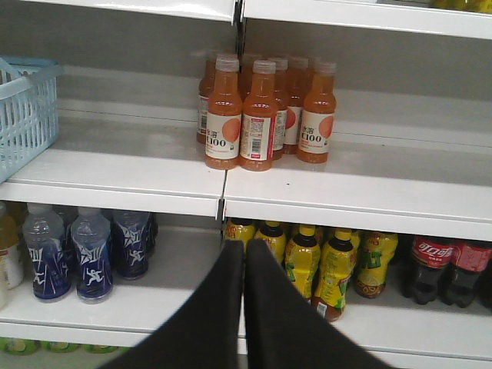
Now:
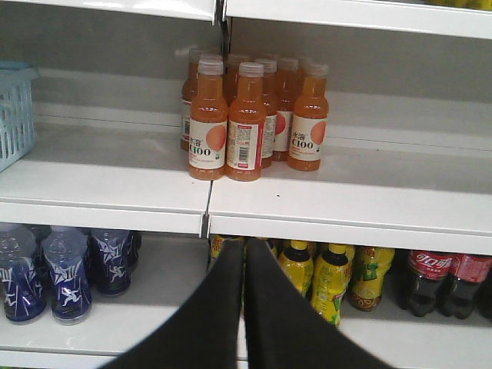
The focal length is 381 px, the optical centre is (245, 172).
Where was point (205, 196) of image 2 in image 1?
[221, 183]
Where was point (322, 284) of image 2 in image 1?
[328, 268]
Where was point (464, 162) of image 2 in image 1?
[466, 157]
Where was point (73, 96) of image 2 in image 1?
[96, 92]
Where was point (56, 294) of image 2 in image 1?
[81, 274]
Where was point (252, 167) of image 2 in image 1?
[264, 158]
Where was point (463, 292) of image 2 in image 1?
[463, 281]
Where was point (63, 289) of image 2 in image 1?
[88, 269]
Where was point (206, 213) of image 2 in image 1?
[221, 198]
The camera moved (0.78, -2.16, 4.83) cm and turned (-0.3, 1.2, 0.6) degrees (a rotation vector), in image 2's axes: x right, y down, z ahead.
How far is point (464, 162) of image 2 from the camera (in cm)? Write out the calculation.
Match in image 1: (466, 157)
Lens distortion: small
With the camera's turn undone = (466, 157) rotated by (0.3, -1.2, -0.6) degrees = (455, 153)
Disparity in x = 455 - 464 = -9 px, too small to triangulate
Estimated depth ~ 84.6 cm
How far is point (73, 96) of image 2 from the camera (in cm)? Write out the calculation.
Match in image 1: (96, 92)
Lens distortion: small
With the camera's turn undone = (96, 92) rotated by (0.3, -1.2, -0.6) degrees = (86, 91)
Disparity in x = 86 - 73 = 13 px
Pixels from centre = 86 - 245 = -159 px
Depth = (focal length * move right - pixels from centre * move ahead) / disparity = (381 * 0.78 - (-159) * 4.83) / 13 = (297.18 - (-767.97)) / 13 = 1065.15 / 13 = 81.9 cm
